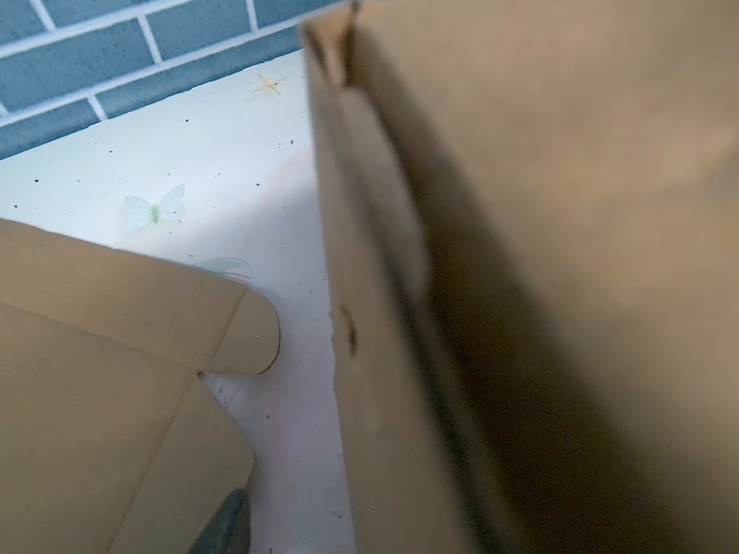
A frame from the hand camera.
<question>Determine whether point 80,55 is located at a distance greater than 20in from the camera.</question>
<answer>Nope.</answer>
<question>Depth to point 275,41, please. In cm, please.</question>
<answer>36.2cm.</answer>
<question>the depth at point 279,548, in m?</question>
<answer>0.140m.</answer>
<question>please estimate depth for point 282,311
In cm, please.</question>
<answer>19.7cm.</answer>
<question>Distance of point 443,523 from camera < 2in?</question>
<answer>Nope.</answer>
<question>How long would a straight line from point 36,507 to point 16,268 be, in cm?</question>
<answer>13.7cm.</answer>
